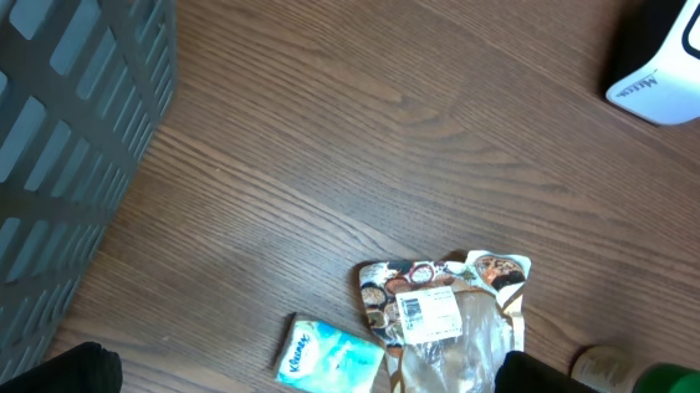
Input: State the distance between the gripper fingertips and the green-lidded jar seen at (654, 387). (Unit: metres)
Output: 0.353 m.
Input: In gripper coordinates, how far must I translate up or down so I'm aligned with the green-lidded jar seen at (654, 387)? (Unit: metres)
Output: For the arm to point straight at the green-lidded jar seen at (654, 387), its up/down shift in the end effector's frame is 0.173 m down.
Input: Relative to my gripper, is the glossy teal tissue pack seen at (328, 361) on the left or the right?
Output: Right, judging by the image.
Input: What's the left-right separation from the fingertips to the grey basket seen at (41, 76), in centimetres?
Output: Probably 8.1 cm left.
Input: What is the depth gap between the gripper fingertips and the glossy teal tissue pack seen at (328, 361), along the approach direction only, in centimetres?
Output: 16.1 cm or so.
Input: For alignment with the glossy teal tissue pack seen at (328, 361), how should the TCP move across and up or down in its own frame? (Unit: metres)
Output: It's 0.020 m right and 0.158 m down in the gripper's frame.
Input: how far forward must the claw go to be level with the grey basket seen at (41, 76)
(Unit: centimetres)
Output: About 6.2 cm along the axis.
